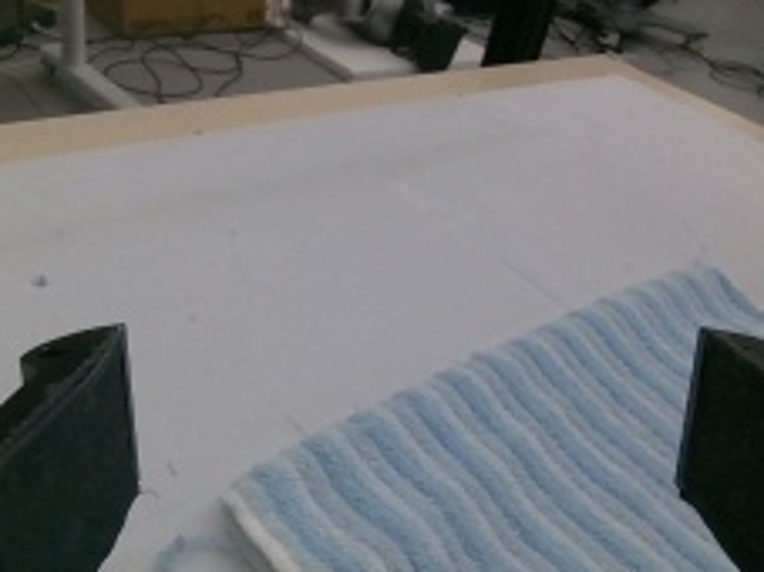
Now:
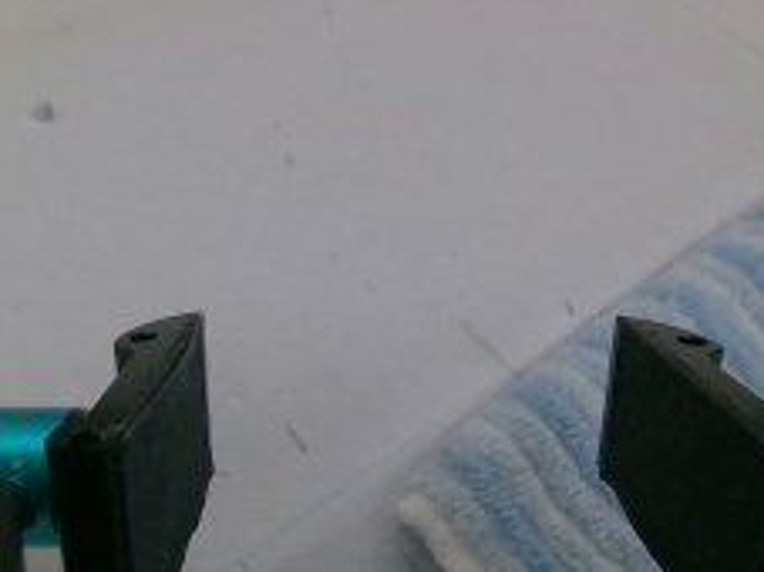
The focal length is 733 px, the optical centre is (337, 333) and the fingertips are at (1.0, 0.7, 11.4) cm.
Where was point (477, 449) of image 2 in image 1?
[274, 470]
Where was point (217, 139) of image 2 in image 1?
[148, 303]
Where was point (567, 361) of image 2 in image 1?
[337, 429]
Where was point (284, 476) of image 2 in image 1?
[160, 488]
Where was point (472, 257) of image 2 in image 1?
[297, 376]
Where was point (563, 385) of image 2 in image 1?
[329, 438]
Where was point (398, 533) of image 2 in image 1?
[220, 509]
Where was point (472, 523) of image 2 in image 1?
[264, 508]
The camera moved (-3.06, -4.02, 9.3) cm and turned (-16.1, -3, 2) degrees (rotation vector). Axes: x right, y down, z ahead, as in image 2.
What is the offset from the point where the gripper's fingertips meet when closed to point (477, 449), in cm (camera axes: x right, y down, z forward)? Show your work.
In image 1: (274, 470)
Lens distortion: small
Without the rotation = (274, 470) rotated by (16.1, 3, -2) degrees = (314, 264)
Disparity in y = 264 - 449 = -185 px
Pixels from centre = 264 - 333 = -69 px
Depth = (focal length × move down - pixels from centre × move ahead) / disparity = (733 × (-4.02) - (-69) × 9.3) / (-185) = (-2946.66 - (-641.7)) / (-185) = -2304.96 / (-185) = 12.5 cm
Right of the camera = (x - centre x) × depth / focal length = (477 - 337) × 12.5 / 733 = 2.4 cm
Down from the camera = (y - centre y) × depth / focal length = (449 - 333) × 12.5 / 733 = 2.0 cm
From the fingertips = (right, down, depth) - fingertips = (2.4, 2.0, 12.5) - (1.0, 0.7, 11.4) = (1.4, 1.3, 1.1) cm
Is that point where the fingertips would close? maybe
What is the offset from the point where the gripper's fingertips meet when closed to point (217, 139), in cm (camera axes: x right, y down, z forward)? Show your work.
In image 1: (148, 303)
Lens distortion: small
Without the rotation = (148, 303) rotated by (16.1, 3, -2) degrees = (175, 97)
Disparity in x = 175 - 217 = -42 px
Pixels from centre = 175 - 337 = -162 px
Depth = (focal length × move right - pixels from centre × move ahead) / disparity = (733 × (-3.06) - (-162) × 9.3) / (-42) = (-2242.98 - (-1506.6)) / (-42) = -736.38 / (-42) = 17.5 cm
Right of the camera = (x - centre x) × depth / focal length = (217 - 337) × 17.5 / 733 = -2.9 cm
Down from the camera = (y - centre y) × depth / focal length = (139 - 333) × 17.5 / 733 = -4.6 cm
From the fingertips = (right, down, depth) - fingertips = (-2.9, -4.6, 17.5) - (1.0, 0.7, 11.4) = (-3.9, -5.3, 6.1) cm
Is that point where the fingertips would close? no
